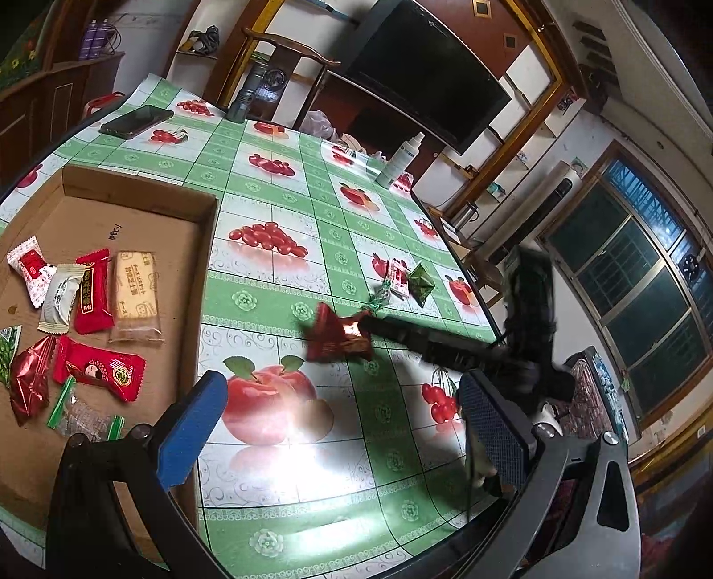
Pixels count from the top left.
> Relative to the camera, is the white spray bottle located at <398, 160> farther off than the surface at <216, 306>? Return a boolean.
true
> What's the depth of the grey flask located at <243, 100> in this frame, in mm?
around 462 mm
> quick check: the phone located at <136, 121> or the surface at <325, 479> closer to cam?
the surface at <325, 479>
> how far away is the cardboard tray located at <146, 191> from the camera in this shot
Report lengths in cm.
around 21.3 cm
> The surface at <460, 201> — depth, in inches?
around 89.7 in
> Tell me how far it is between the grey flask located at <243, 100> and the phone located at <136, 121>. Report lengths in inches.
around 9.7 in
